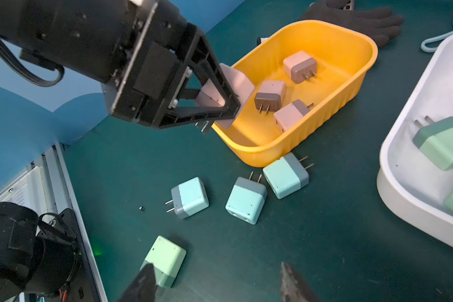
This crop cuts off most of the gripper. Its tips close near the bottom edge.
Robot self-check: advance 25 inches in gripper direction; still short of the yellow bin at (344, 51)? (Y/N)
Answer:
N
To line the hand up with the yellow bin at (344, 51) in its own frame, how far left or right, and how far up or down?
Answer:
right by 8.2 inches, up by 3.0 inches
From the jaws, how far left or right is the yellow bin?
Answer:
right by 8.2 inches
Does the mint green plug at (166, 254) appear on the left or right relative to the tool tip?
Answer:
left
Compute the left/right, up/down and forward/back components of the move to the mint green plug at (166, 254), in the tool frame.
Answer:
left by 2.5 inches, down by 5.4 inches, forward by 5.2 inches
